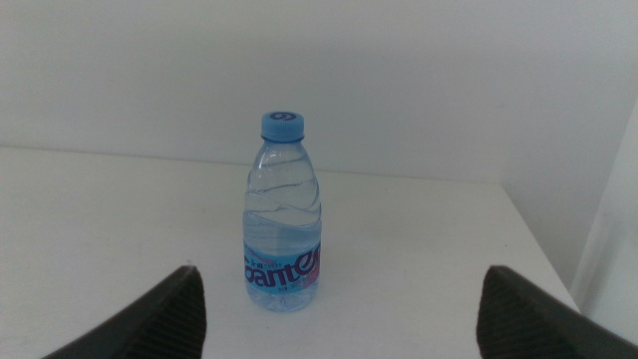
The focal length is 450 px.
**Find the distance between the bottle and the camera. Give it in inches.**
13.2 in.

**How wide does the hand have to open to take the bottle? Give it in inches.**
2.4 in.

